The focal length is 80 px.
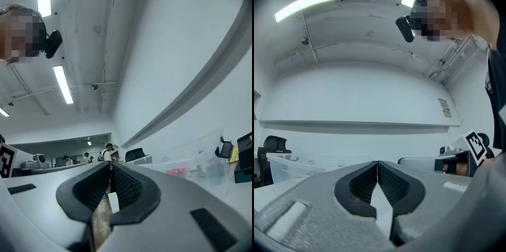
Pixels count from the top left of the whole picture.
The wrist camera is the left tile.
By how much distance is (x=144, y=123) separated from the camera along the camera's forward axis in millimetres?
1524

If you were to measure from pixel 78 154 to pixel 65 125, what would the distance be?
2007 millimetres

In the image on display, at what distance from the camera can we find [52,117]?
2.799 metres

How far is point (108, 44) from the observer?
1287 mm

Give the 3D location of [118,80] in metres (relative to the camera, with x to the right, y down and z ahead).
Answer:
(-0.198, -1.347, 2.276)

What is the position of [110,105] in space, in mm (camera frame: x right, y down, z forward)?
(-625, -867, 3318)

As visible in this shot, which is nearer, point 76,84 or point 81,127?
point 76,84

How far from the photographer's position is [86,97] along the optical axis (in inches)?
108.12

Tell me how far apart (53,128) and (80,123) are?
4.106 feet

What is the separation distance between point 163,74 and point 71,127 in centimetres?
350.6

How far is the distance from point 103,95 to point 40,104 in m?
2.618

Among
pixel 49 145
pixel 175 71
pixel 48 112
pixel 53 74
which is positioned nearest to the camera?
pixel 175 71

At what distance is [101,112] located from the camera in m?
3.626

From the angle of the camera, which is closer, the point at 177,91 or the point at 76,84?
the point at 177,91

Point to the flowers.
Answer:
(178,172)

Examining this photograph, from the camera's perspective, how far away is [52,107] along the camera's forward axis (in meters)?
2.621

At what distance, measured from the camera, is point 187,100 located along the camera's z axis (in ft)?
2.844

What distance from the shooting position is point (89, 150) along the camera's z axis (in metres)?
4.336
